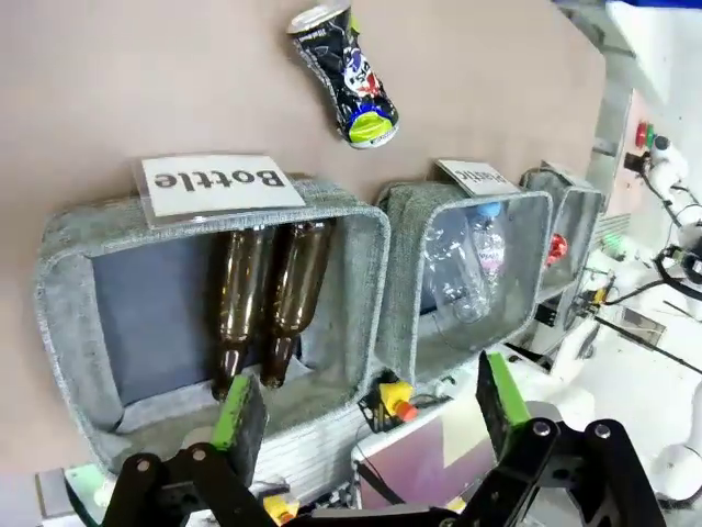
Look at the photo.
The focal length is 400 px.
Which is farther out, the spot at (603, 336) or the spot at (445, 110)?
The spot at (603, 336).
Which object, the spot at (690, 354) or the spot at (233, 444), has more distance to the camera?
The spot at (690, 354).
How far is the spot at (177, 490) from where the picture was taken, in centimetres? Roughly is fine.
9 cm.
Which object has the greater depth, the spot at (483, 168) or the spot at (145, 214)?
The spot at (483, 168).
